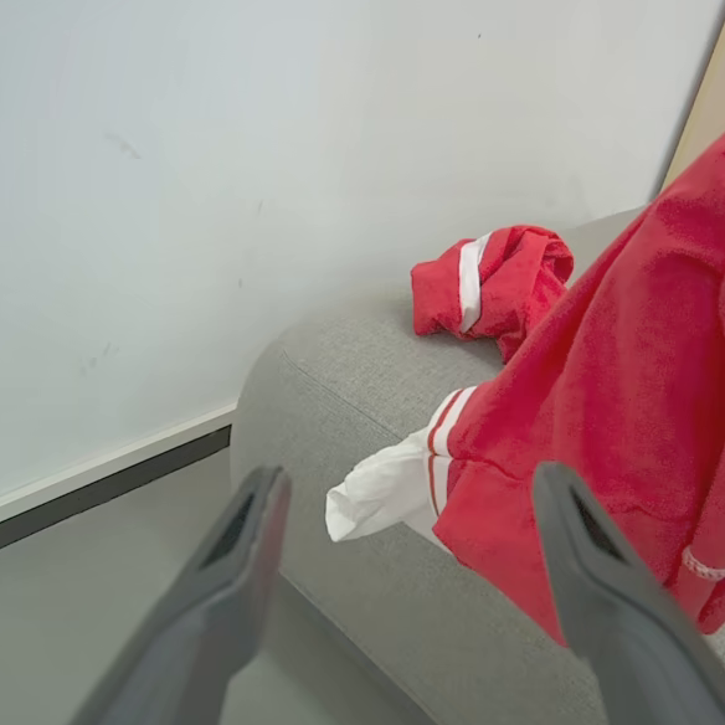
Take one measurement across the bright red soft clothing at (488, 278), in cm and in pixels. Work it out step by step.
Actual size ≈ 9.7 cm
Edges: (471, 337), (504, 229)
Size in pixels = √((504 - 471)² + (337 - 229)²) = 113 px
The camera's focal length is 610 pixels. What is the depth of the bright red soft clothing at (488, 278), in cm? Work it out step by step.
Depth = focal length × actual size / size in pixels = 610 × 9.7 / 113 = 52.4 cm
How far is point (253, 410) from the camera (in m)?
0.57
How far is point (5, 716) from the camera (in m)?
0.57
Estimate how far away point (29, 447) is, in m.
0.69
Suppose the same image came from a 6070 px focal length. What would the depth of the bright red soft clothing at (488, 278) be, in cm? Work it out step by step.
Depth = focal length × actual size / size in pixels = 6070 × 9.7 / 113 = 521.1 cm
